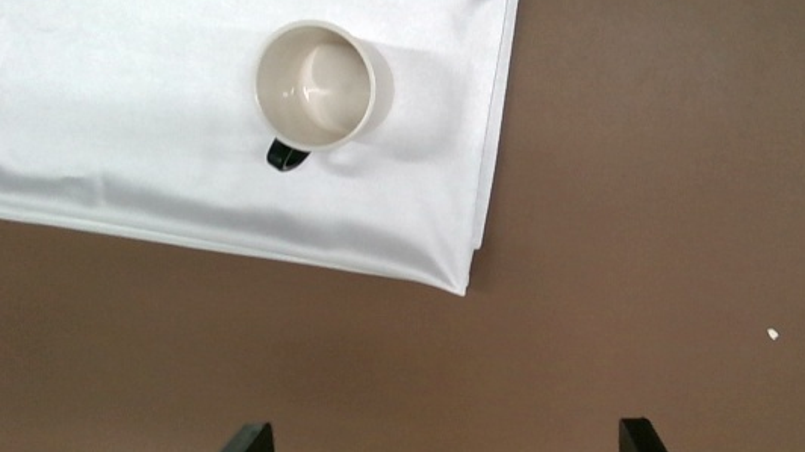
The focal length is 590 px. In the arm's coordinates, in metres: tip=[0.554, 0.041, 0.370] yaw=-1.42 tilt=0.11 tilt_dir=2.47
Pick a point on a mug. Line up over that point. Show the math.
Mug: at (317, 85)
Spot straight below the gripper: (505, 203)
Error right in the picture ≈ -0.164 m
Error up in the picture ≈ 0.106 m
Picture right, in the arm's axes = (cos(yaw), sin(yaw)) = (cos(-1.42), sin(-1.42)) = (0.150, -0.989)
Picture up, in the arm's axes = (-sin(yaw), cos(yaw)) = (0.989, 0.150)
Move = error right × picture right + error up × picture up = -0.164 × (0.150, -0.989) + 0.106 × (0.989, 0.150) = (0.080, 0.178) m
Target = tip + move = (0.554, 0.041) + (0.080, 0.178) = (0.634, 0.219) m
Length of the move = √(0.080² + 0.178²) = 0.195 m
Lined up before the move (within 0.02 m)? 0.195 ≥ 0.02, so no
